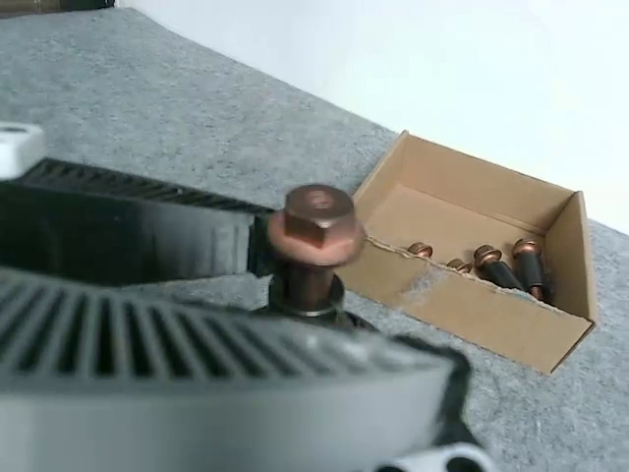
**Question:** Straight-line distance, pixel (606, 271) to pixel (239, 264)? Measure in inches.
**Answer:** 13.9in

**Question:** Does pixel (360, 287) appear closer to the camera than pixel (255, 65) in this picture? True or false?
**Answer:** true

**Question:** What distance separates pixel (603, 344) from the camera? Measure in inches.
**Answer:** 11.6in

